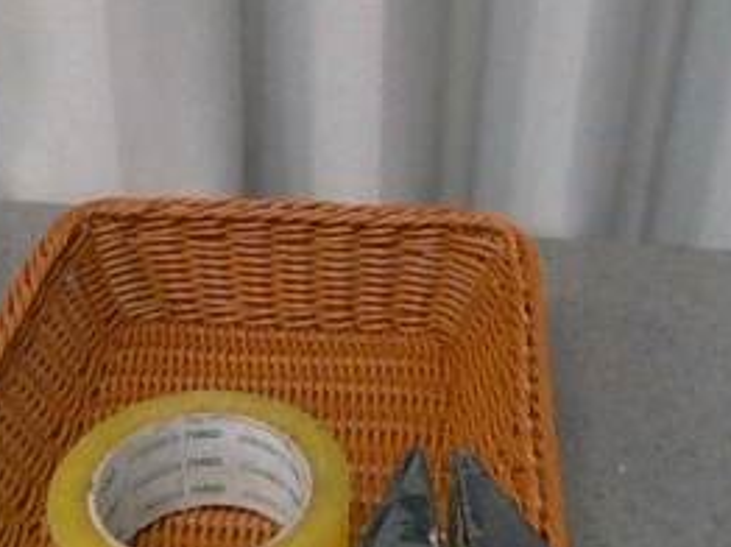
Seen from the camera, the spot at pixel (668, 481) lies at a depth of 0.514 meters.
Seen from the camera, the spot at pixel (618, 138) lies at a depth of 0.685 meters.
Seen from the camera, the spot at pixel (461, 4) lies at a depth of 0.667 meters.
